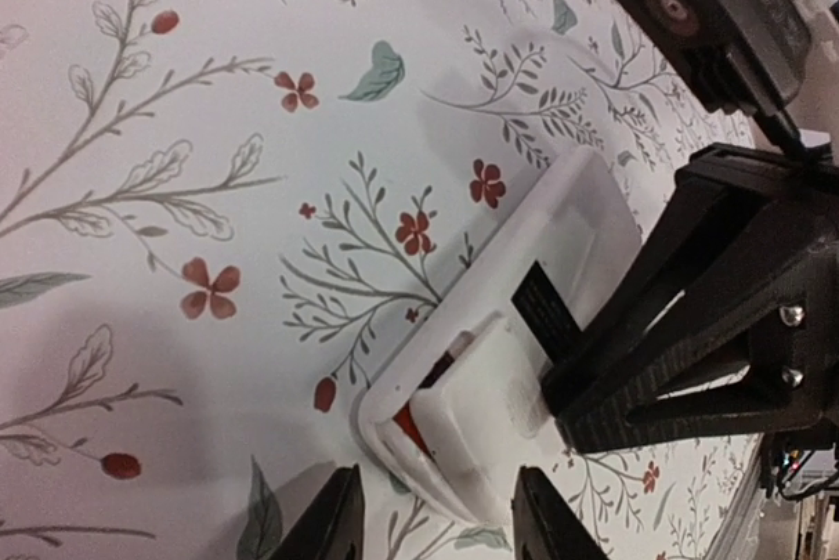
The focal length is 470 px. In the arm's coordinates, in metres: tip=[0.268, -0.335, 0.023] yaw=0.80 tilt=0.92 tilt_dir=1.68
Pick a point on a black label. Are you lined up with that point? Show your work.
Black label: pixel (539, 302)
Where the gripper would land if lowered vertically: (407, 480)
Error right in the picture ≈ 0.040 m
Error up in the picture ≈ 0.045 m
Picture right, in the arm's axes = (cos(yaw), sin(yaw)) = (cos(0.80), sin(0.80)) = (0.697, 0.717)
Picture up, in the arm's axes = (-sin(yaw), cos(yaw)) = (-0.717, 0.697)
Move = error right × picture right + error up × picture up = 0.040 × (0.697, 0.717) + 0.045 × (-0.717, 0.697) = (-0.004, 0.060) m
Target = tip + move = (0.268, -0.335) + (-0.004, 0.060) = (0.264, -0.275) m
Distance to move = √((-0.004)² + 0.060²) = 0.060 m
Lined up (within 0.02 m)? 0.060 ≥ 0.02, so no
